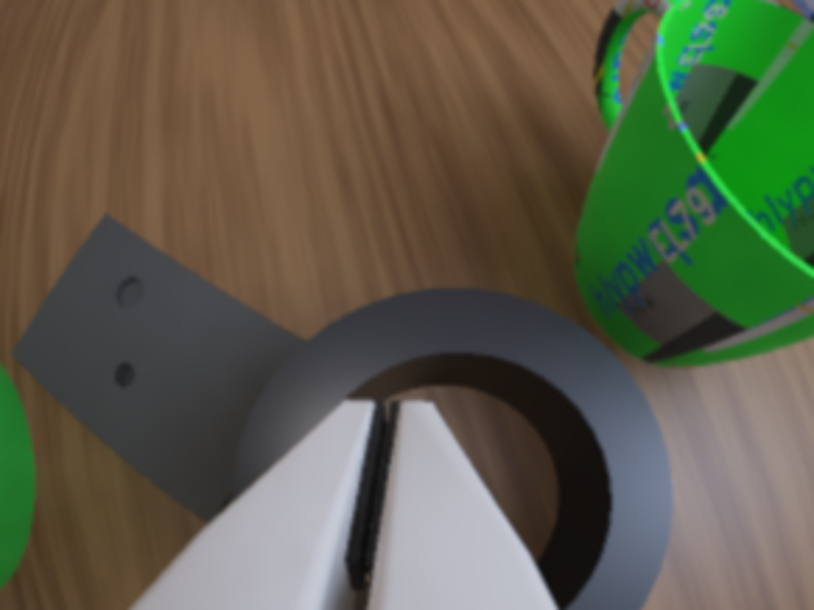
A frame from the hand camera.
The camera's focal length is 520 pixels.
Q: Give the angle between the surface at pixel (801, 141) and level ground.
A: Roughly 86°
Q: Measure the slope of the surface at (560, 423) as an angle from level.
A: Roughly 90°
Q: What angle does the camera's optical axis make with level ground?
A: Roughly 71°
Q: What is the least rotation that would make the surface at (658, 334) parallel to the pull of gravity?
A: Roughly 7°
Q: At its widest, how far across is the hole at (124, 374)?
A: Roughly 1 cm
